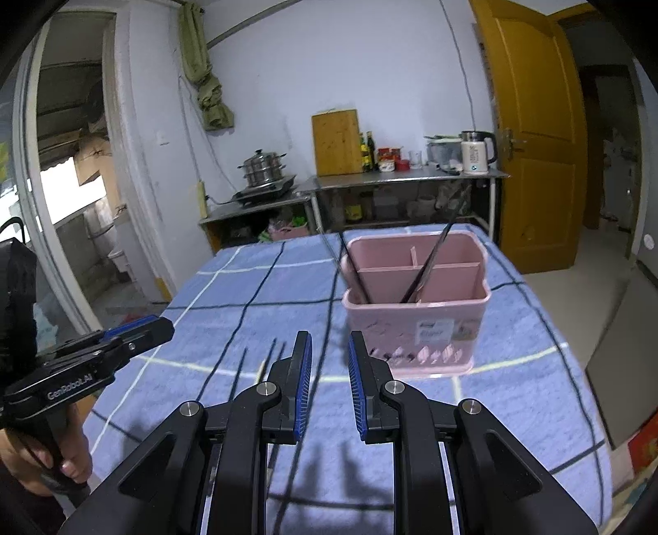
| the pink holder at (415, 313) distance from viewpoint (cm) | 22.3 |
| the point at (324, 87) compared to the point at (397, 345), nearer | point at (397, 345) |
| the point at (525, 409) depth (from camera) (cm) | 18.2 |
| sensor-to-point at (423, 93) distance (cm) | 123.5 |
